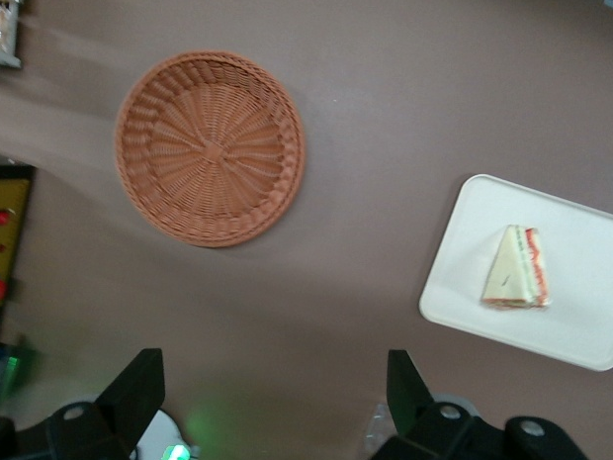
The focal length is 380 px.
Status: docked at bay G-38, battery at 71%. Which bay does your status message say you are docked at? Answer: I'm docked at bay G-38.
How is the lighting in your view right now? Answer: The lighting is somewhat dim but clear enough to see by, with soft shadows and a green glow near the bottom.
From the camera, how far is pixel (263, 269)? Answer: Approx. 66.4 centimetres.
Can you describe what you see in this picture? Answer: I'm looking down at a brownish-grey surface with a round woven basket, a white tray holding a wedge-shaped sandwich, parts of a few other objects along the left side, and black gripper parts at the bottom.
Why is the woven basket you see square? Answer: The woven basket is actually round, not square.
